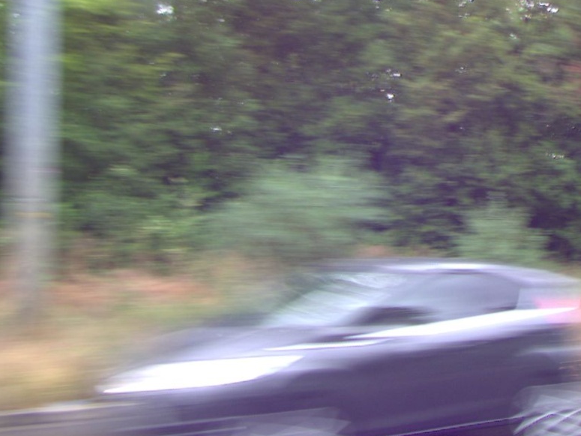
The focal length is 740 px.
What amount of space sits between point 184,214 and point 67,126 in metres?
2.69

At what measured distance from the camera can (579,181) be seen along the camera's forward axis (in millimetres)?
19581

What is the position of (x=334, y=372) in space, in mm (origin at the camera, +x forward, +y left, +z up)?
(4820, -299, -978)

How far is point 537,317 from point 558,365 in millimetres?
476

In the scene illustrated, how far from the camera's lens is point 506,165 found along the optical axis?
18.1 metres

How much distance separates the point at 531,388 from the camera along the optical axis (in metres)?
5.56

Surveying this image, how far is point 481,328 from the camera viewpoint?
17.8 feet

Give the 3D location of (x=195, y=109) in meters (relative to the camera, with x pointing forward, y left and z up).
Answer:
(18.42, 2.24, 2.51)

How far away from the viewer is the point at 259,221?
33.6 feet

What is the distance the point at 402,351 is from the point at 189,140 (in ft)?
43.1

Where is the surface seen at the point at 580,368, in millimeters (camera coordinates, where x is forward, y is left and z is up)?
(5876, -2419, -1198)

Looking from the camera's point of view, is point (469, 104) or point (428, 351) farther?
point (469, 104)

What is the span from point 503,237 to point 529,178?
29.7 ft

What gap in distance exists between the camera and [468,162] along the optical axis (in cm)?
1847

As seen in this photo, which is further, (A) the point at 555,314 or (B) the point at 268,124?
(B) the point at 268,124

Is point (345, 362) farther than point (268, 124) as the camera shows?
No

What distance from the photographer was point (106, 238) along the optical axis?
577 inches

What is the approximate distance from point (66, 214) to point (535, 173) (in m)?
11.5

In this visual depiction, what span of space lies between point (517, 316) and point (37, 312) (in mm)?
5232

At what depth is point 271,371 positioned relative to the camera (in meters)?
5.02

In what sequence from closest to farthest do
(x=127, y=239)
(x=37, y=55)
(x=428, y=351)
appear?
(x=428, y=351)
(x=37, y=55)
(x=127, y=239)

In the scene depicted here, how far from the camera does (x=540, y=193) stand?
19786mm

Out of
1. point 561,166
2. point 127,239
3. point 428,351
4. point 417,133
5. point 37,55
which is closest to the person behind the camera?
point 428,351
